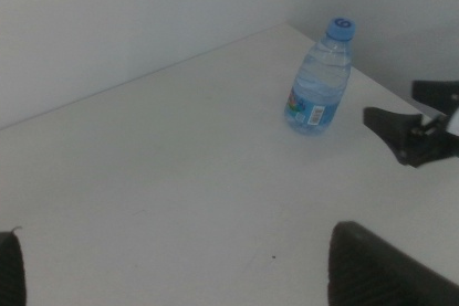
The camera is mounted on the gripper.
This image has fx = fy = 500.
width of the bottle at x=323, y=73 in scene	61 mm.
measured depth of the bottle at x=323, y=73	624 mm.
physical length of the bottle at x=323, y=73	162 mm.
